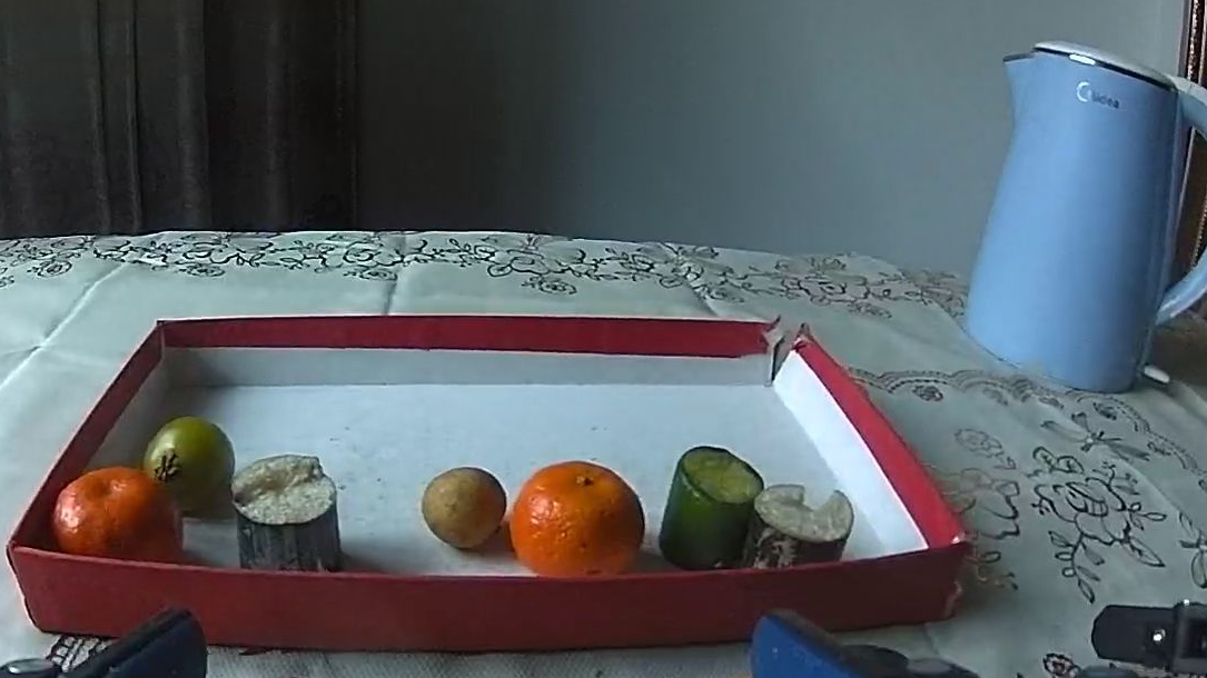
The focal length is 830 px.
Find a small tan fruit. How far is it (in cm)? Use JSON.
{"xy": [463, 501], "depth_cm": 27.6}
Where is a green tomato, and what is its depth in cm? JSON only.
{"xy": [191, 451], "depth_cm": 28.3}
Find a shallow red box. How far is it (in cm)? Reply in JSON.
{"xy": [389, 397], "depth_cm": 38.6}
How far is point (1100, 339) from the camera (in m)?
0.447
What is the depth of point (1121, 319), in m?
0.439
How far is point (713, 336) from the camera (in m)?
0.405
